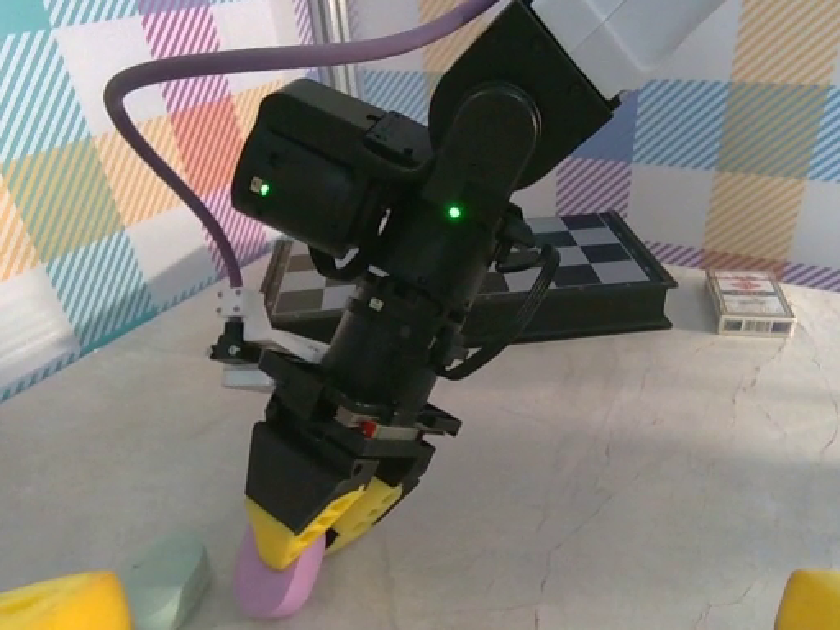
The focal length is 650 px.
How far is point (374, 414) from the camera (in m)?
0.29
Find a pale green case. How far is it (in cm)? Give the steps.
Pixel: (166, 586)
Edges: (143, 554), (187, 619)
Size in the image = sqrt((187 - 143)^2 + (619 - 554)^2) = 78 px
Actual size ≈ 4.3 cm
Depth = focal length * actual size / size in the image = 650 * 4.3 / 78 = 35.8 cm
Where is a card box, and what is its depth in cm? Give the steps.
Pixel: (750, 299)
Edges: (714, 302), (788, 305)
Size in the image = sqrt((788 - 714)^2 + (305 - 302)^2) = 74 px
Actual size ≈ 5.9 cm
Depth = focal length * actual size / size in the image = 650 * 5.9 / 74 = 51.8 cm
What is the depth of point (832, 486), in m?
0.39
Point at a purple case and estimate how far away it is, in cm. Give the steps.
Pixel: (278, 576)
Edges: (235, 569), (315, 580)
Size in the image = sqrt((315 - 235)^2 + (580 - 569)^2) = 81 px
Actual size ≈ 4.2 cm
Depth = focal length * actual size / size in the image = 650 * 4.2 / 81 = 33.7 cm
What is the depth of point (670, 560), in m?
0.35
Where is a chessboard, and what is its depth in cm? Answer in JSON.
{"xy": [571, 291], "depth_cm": 53.8}
